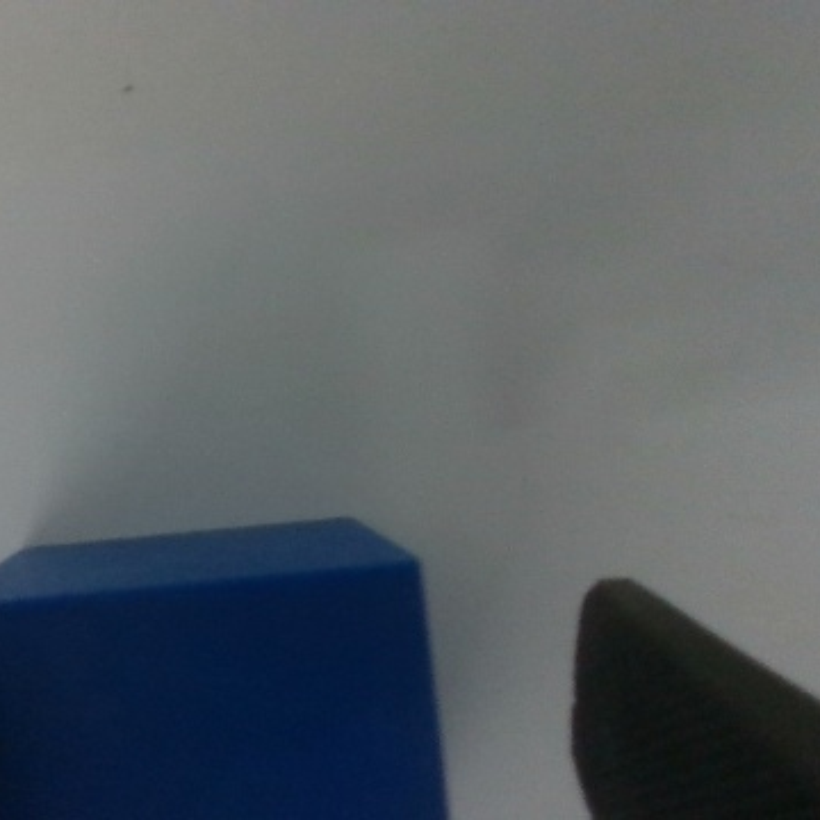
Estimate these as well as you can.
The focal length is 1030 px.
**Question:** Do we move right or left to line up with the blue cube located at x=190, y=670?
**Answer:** left

